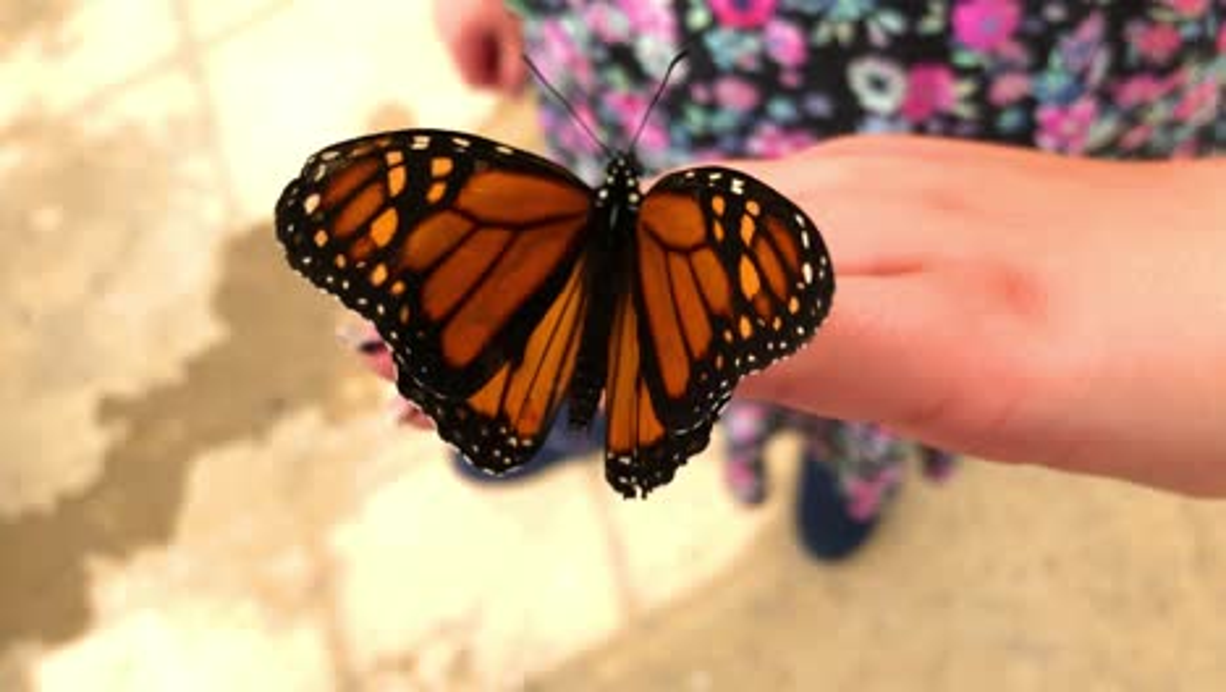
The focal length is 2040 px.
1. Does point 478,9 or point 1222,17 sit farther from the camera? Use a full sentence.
Between point 1222,17 and point 478,9, the one that lies farther from the camera is point 478,9.
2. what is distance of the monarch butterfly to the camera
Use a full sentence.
The camera's distance to the monarch butterfly comes out to 35 cm.
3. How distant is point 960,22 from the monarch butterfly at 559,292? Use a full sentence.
Between the monarch butterfly at 559,292 and point 960,22, the distance is 10 cm.
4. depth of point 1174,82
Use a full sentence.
The estimated depth of point 1174,82 from the camera is 41 cm.
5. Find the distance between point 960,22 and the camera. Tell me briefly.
The distance between the lens and point 960,22 is 39 cm.
